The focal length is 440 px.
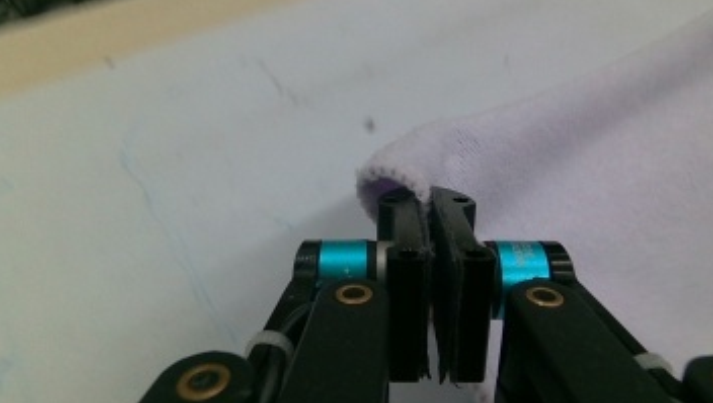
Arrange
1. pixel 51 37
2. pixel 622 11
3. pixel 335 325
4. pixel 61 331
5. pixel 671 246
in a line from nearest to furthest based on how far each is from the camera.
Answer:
pixel 335 325 < pixel 61 331 < pixel 671 246 < pixel 51 37 < pixel 622 11

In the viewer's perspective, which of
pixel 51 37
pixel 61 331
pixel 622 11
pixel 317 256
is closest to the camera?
pixel 317 256

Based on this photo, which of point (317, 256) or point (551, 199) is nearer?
point (317, 256)

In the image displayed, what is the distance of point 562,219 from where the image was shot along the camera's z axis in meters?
0.17

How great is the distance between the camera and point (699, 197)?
0.576ft

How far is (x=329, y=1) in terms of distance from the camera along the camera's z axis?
0.24 metres

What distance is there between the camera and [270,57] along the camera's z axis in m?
0.21

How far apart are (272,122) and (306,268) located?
0.12 meters

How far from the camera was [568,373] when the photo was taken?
54mm

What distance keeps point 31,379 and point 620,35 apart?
297mm

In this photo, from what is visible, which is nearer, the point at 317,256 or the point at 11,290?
the point at 317,256

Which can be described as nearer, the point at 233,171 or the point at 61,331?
the point at 61,331

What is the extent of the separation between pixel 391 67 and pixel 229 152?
0.09 m

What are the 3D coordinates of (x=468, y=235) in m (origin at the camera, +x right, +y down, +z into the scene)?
(0.022, 0.007, 0.086)

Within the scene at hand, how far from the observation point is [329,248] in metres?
0.09

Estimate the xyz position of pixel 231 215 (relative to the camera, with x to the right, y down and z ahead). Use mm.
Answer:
(-46, 5, 167)

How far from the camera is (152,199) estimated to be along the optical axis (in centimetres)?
16.9

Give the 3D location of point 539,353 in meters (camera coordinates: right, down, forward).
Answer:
(0.026, 0.021, 0.060)

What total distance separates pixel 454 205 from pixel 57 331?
130mm

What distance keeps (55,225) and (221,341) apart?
0.08m

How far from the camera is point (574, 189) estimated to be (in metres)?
0.18

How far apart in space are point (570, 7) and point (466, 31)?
7.0 centimetres

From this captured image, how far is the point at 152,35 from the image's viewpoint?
22.2 centimetres
